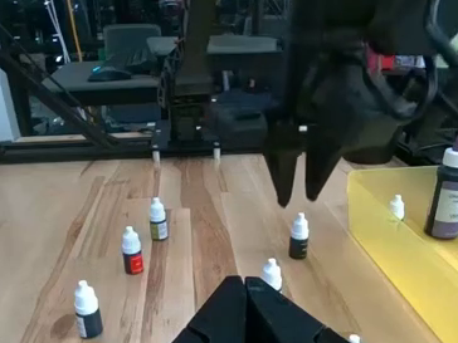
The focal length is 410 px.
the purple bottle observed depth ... 16.5 in
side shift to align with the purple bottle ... Right: 9.8 in
